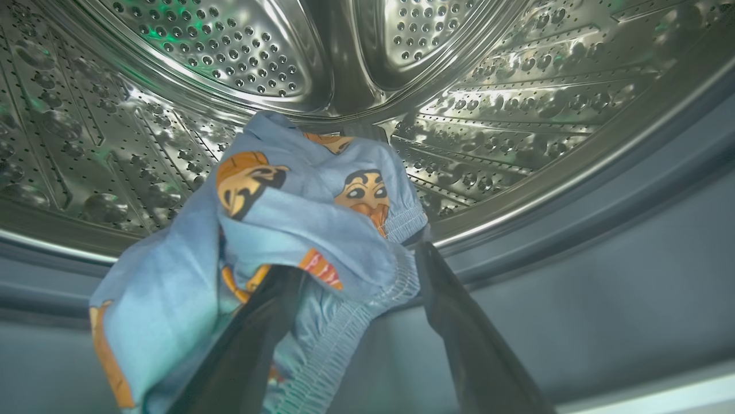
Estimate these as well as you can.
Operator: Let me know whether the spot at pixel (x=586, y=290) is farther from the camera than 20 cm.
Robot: nope
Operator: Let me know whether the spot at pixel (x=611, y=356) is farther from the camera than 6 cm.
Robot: yep
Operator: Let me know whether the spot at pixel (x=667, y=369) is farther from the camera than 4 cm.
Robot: yep
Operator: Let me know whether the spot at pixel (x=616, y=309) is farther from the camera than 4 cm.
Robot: yep
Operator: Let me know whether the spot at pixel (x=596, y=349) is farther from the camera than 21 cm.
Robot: nope
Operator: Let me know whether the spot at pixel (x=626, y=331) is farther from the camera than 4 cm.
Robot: yep
